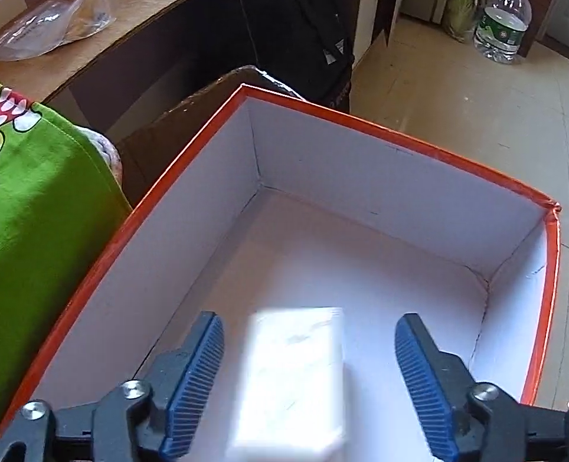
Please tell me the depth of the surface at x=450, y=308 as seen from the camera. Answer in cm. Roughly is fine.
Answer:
About 26 cm.
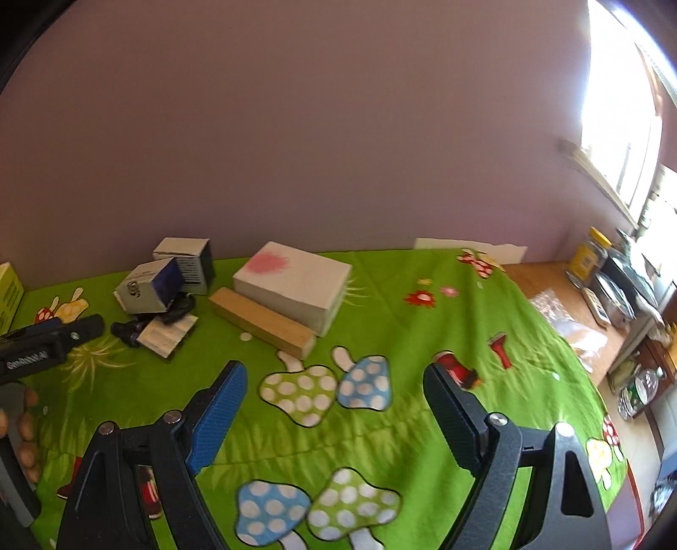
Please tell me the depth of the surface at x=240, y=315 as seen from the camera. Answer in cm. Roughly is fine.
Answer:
About 20 cm.
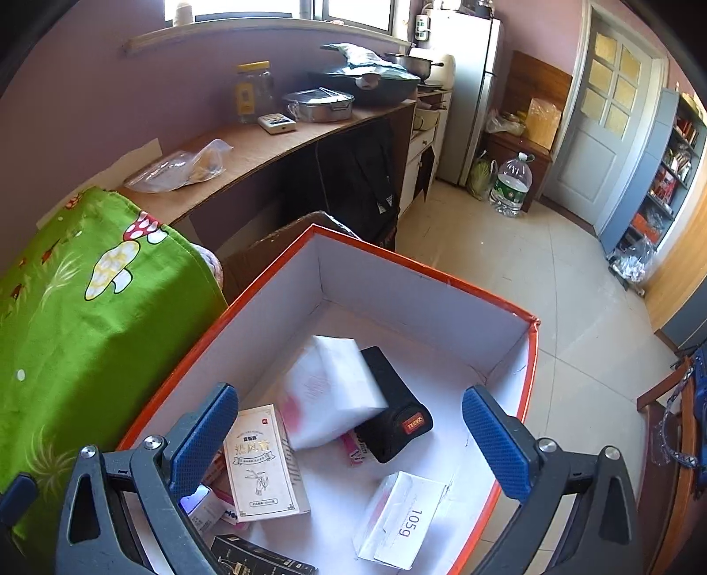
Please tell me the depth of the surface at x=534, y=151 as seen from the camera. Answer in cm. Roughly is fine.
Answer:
About 124 cm.
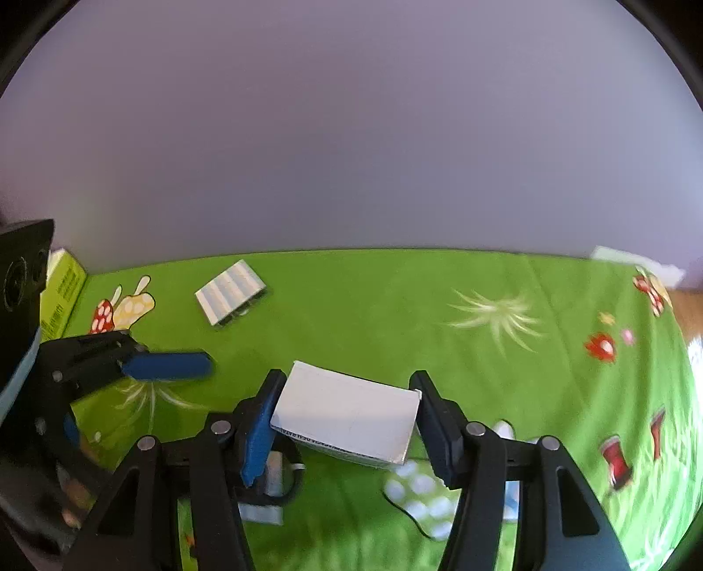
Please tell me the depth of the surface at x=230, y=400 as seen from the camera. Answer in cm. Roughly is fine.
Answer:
About 14 cm.
